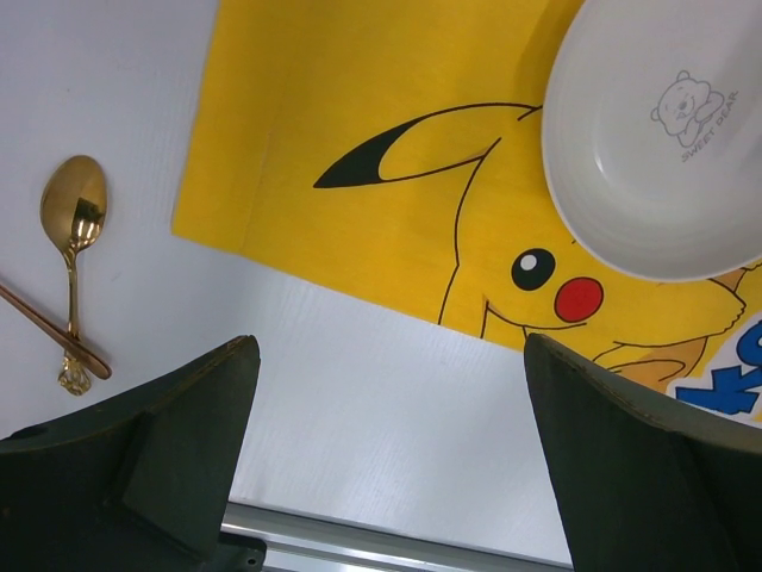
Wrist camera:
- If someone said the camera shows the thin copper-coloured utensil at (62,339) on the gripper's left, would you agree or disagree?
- agree
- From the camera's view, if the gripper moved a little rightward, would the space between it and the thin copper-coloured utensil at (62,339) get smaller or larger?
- larger
